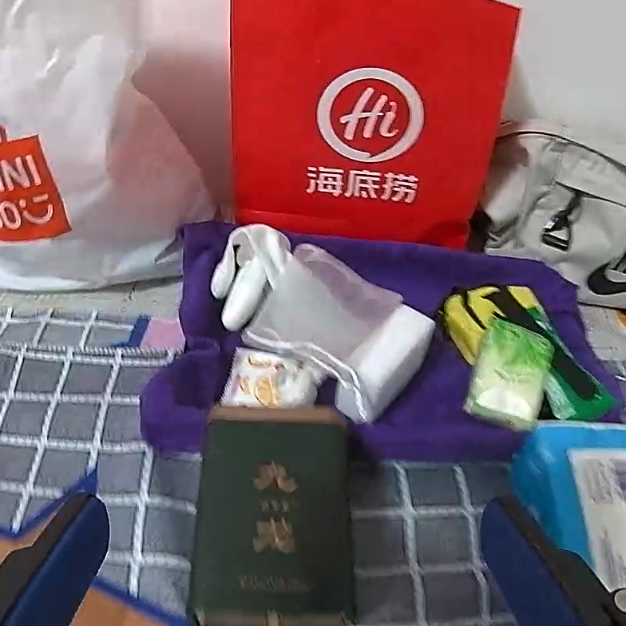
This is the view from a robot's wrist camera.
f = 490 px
**Question:** How long is the white glove at pixel (255, 254) in reality?
**Answer:** about 8.1 cm

**Question:** Which object has the greater depth, the grey Nike pouch or the purple towel at pixel (176, 387)?
**Answer:** the grey Nike pouch

**Question:** How far off is the white glove at pixel (255, 254) from whoever took this picture?
**Answer:** about 35.4 cm

